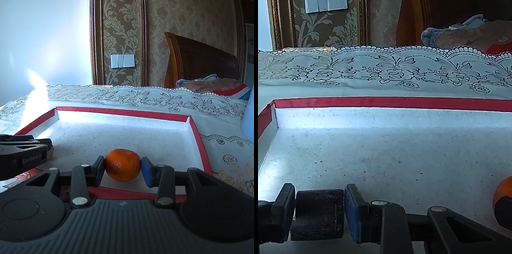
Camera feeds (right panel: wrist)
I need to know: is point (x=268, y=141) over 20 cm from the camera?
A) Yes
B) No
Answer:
A
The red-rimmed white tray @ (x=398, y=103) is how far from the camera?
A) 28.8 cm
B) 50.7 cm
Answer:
A
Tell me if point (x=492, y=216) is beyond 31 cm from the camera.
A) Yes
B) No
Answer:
B
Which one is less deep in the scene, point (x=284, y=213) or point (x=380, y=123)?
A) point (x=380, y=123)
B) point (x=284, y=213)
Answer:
B
